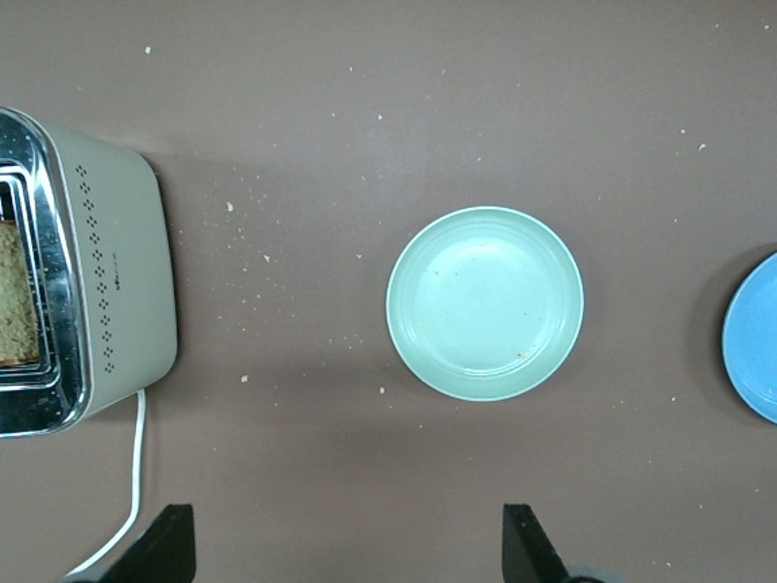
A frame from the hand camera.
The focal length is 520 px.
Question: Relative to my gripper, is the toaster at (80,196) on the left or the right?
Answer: left

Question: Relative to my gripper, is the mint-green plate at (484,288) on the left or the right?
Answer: right

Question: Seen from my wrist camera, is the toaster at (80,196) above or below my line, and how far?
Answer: up 0.134 metres

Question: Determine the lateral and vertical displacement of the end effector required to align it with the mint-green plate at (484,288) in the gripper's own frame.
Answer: right 0.114 metres, then up 0.059 metres

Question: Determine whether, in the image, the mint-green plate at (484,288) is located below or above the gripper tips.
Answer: above

